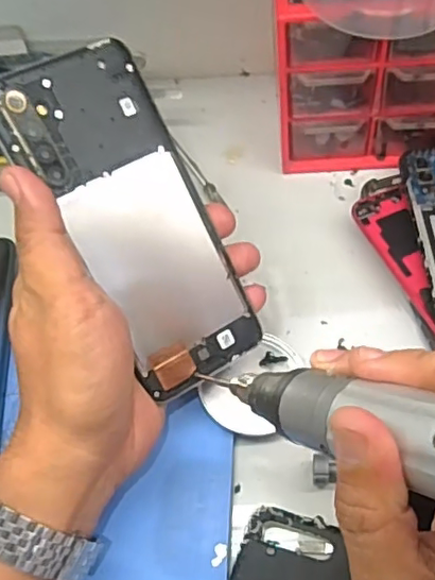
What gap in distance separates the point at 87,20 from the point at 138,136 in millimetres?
206

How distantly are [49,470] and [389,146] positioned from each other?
32.5 centimetres

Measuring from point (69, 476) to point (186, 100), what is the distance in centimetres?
31.8

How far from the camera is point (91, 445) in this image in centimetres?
26.3

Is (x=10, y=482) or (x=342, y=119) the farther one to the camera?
(x=342, y=119)

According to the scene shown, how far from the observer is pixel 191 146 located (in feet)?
1.534

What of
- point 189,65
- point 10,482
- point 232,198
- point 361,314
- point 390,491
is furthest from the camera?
point 189,65

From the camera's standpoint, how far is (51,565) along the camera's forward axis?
0.261 m

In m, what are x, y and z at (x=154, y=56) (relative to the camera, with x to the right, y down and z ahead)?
(-0.043, -0.167, 0.493)

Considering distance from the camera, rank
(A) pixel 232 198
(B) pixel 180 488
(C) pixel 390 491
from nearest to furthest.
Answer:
(C) pixel 390 491 → (B) pixel 180 488 → (A) pixel 232 198

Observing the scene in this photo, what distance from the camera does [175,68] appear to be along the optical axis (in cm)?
50.1

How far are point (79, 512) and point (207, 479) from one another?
0.082m

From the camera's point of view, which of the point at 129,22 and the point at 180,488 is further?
the point at 129,22

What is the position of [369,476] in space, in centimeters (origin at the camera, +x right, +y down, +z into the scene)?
(4.5, 5.6, 17.3)

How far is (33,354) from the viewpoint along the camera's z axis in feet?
0.865

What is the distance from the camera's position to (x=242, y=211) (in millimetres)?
437

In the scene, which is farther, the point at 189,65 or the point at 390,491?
the point at 189,65

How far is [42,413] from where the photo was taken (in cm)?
26.1

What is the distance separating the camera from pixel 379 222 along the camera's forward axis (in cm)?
40.2

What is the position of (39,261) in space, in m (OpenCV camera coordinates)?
(-0.073, -0.010, 0.269)

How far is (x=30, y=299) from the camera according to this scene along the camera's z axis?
0.268 metres

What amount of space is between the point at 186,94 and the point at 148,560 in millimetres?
343

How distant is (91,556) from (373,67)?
31.5cm
